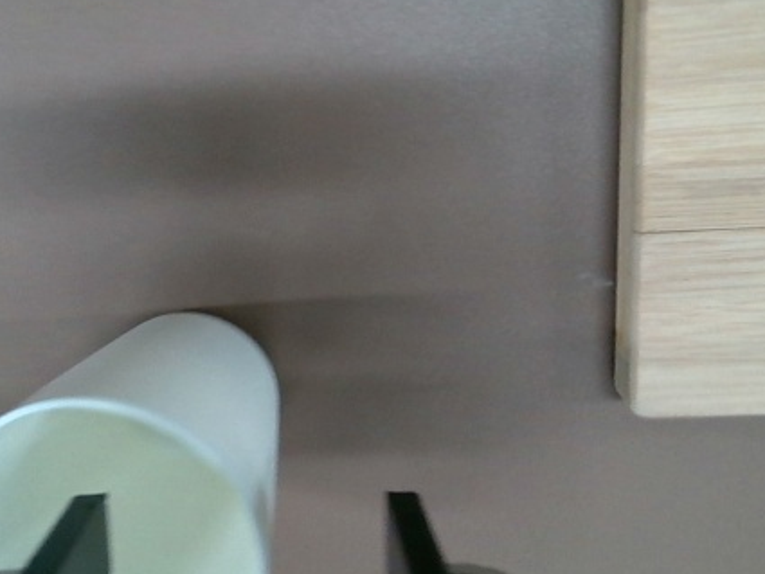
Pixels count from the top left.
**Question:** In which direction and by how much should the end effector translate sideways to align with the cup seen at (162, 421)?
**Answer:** 0.6 inches to the left

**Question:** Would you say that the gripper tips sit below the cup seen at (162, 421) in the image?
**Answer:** yes

